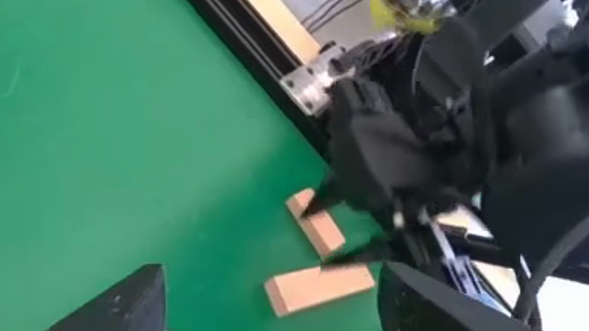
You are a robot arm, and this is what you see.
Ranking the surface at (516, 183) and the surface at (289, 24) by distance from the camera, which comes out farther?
The surface at (289, 24)
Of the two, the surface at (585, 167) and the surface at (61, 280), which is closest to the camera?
The surface at (585, 167)
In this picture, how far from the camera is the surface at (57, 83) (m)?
~0.377 m
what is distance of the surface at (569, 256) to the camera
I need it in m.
~0.256 m
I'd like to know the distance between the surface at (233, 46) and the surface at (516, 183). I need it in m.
~0.394 m
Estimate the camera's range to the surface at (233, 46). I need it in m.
~0.567 m
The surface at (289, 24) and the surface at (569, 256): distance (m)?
~0.517 m
